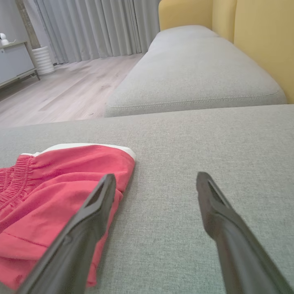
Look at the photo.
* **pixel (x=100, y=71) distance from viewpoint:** 278 centimetres
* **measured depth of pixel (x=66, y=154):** 24 centimetres
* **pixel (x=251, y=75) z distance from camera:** 62 centimetres
